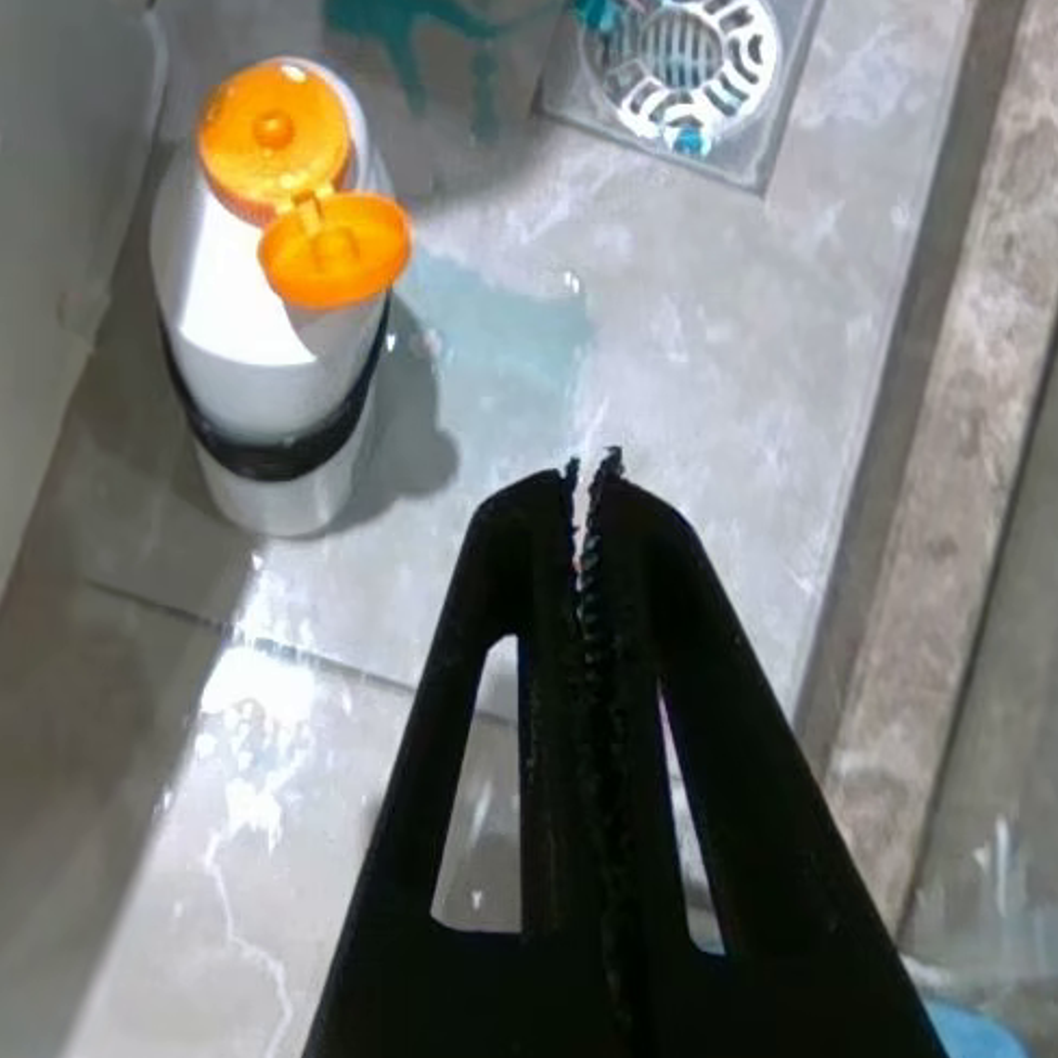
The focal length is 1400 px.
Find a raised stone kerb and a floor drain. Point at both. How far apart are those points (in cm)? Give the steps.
Raised stone kerb: at (961, 395), depth ~ 52.7 cm
Floor drain: at (686, 55), depth ~ 58.7 cm
Gap across the image ~ 17.9 cm
Depth gap = 58.7 - 52.7 = 6.0 cm
Distance = sqrt(gap across the image**2 + depth gap**2) = sqrt(17.9**2 + 6.0**2) = 18.9 cm
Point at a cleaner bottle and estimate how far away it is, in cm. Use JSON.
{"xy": [265, 341], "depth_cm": 31.7}
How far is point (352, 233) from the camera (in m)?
0.28
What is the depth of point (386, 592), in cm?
54.4
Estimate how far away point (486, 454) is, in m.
0.56
